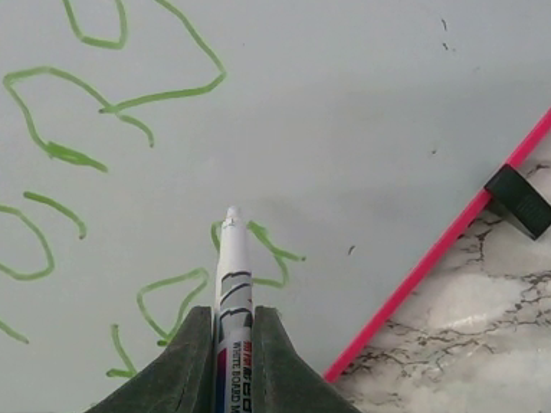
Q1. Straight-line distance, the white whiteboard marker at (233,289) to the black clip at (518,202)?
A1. About 143 mm.

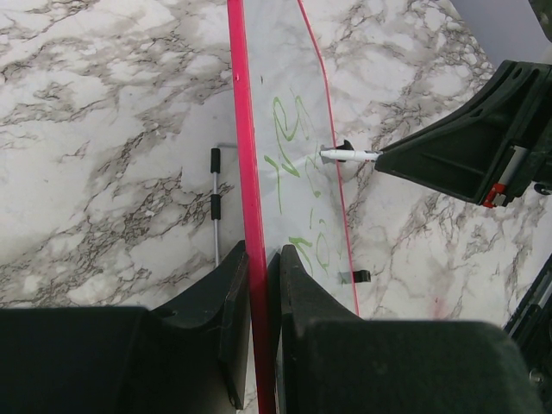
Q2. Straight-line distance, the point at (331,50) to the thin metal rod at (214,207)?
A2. About 286 mm.

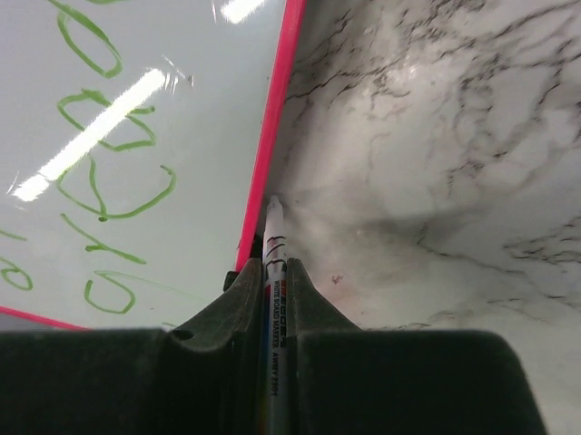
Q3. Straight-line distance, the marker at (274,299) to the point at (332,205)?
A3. About 66 mm.

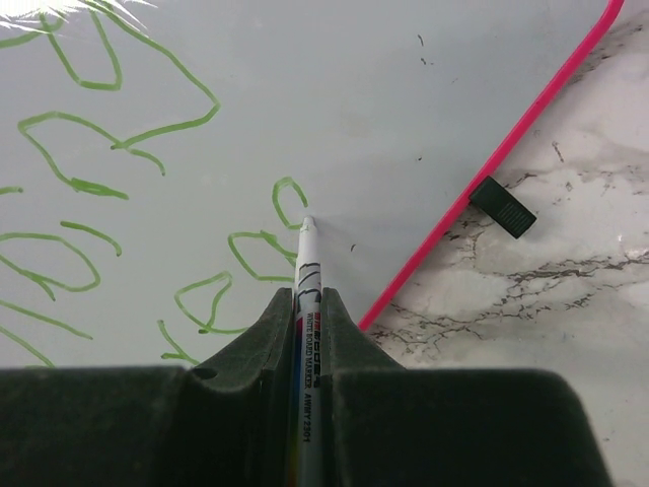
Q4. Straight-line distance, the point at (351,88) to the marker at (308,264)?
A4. About 80 mm.

